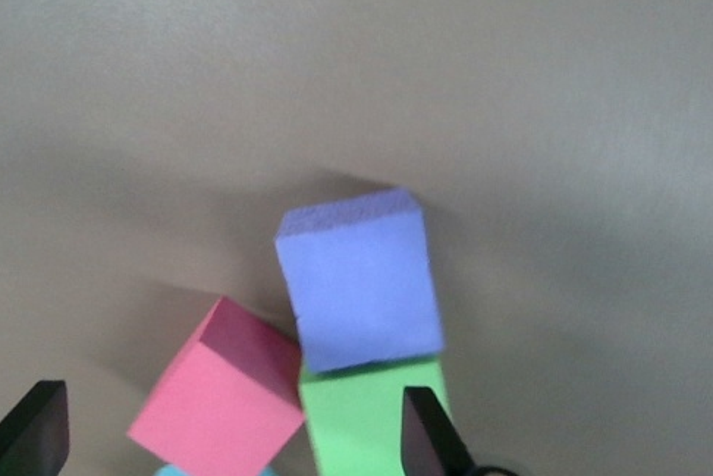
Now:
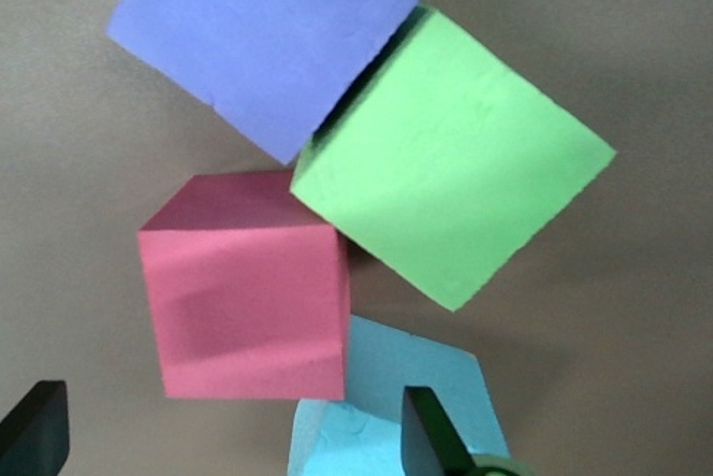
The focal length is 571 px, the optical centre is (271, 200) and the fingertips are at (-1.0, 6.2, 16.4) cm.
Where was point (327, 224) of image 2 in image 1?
[302, 414]
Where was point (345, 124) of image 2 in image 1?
[353, 379]
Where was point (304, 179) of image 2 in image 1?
[310, 385]
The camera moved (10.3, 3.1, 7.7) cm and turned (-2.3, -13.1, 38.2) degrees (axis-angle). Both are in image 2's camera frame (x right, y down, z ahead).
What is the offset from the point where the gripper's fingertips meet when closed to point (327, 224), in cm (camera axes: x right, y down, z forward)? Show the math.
In image 1: (302, 414)
Lens distortion: small
Without the rotation = (302, 414) rotated by (2.3, 13.1, -38.2) degrees = (554, 291)
Parallax in x = 554 - 327 = 227 px
Pixels from centre = 554 - 271 = 283 px
Depth = (focal length * move right - pixels from centre * move ahead) / parallax = (571 * 10.3 - 283 * 7.7) / 227 = (5881.3 - 2179.1) / 227 = 3702.2 / 227 = 16.3 cm
Right of the camera = (x - centre x) * depth / focal length = (327 - 271) * 16.3 / 571 = 1.6 cm
Down from the camera = (y - centre y) * depth / focal length = (224 - 200) * 16.3 / 571 = 0.7 cm
Offset = (right, down, depth) - fingertips = (1.6, 0.7, 16.3) - (-1.0, 6.2, 16.4) = (2.6, -5.5, -0.1) cm
Between the fingers? no
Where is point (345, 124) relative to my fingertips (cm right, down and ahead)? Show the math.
In image 1: (353, 379)
Lens distortion: small
Without the rotation = (353, 379) rotated by (2.3, 13.1, -38.2) degrees = (578, 230)
Parallax in x = 578 - 345 = 233 px
Pixels from centre = 578 - 271 = 307 px
Depth = (focal length * move right - pixels from centre * move ahead) / parallax = (571 * 10.3 - 307 * 7.7) / 233 = (5881.3 - 2363.9) / 233 = 3517.4 / 233 = 15.1 cm
Right of the camera = (x - centre x) * depth / focal length = (345 - 271) * 15.1 / 571 = 2.0 cm
Down from the camera = (y - centre y) * depth / focal length = (124 - 200) * 15.1 / 571 = -2.0 cm
Offset = (right, down, depth) - fingertips = (2.0, -2.0, 15.1) - (-1.0, 6.2, 16.4) = (3.0, -8.2, -1.3) cm
Between the fingers? no
